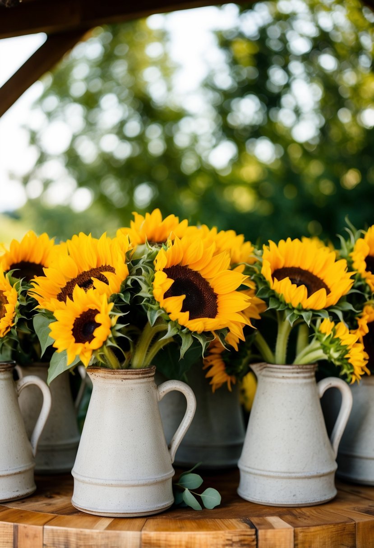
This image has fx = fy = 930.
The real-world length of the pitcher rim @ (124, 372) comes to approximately 10 centimetres.
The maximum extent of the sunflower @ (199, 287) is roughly 17 centimetres.
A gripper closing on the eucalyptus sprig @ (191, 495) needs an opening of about 7 centimetres.
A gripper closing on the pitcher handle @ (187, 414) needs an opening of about 5 centimetres.
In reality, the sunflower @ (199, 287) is 12 centimetres wide.
